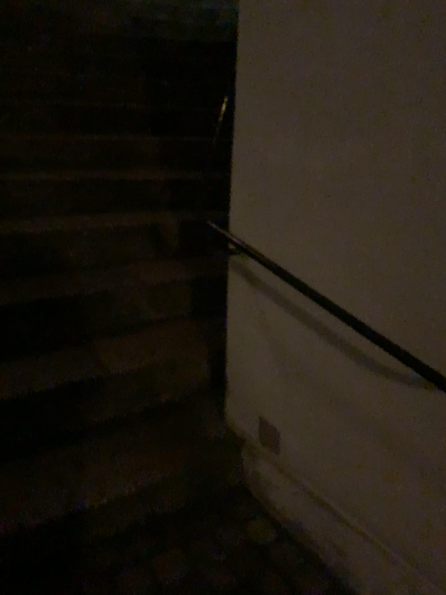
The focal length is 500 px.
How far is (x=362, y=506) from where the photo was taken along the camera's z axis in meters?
1.28

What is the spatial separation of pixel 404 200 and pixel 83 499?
1.16m

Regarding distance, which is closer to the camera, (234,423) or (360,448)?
(360,448)

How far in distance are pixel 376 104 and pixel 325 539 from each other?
1.14 meters

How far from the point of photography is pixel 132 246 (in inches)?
91.2

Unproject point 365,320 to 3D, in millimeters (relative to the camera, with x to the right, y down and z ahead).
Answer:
(335, 70, 1180)

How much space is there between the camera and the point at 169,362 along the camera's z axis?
74.0 inches

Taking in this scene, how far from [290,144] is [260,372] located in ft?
2.22

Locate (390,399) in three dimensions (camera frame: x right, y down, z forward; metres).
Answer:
(0.39, 0.25, 1.16)

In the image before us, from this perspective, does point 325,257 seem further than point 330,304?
Yes

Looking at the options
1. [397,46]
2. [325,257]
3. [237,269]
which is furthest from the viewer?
[237,269]

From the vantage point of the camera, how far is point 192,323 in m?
2.15

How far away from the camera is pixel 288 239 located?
1350 mm

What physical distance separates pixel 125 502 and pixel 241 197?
3.13 feet

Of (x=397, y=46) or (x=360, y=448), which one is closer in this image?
(x=397, y=46)

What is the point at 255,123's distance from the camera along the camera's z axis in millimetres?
1379

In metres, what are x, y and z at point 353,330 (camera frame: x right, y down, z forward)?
(0.28, 0.08, 1.07)

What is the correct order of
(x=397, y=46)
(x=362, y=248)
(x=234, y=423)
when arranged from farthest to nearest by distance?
(x=234, y=423) → (x=362, y=248) → (x=397, y=46)

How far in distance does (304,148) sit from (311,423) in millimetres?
736

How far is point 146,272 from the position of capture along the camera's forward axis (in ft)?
7.23

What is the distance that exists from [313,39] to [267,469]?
1211 millimetres

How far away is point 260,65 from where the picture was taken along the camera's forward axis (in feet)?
4.32

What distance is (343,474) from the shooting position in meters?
1.32
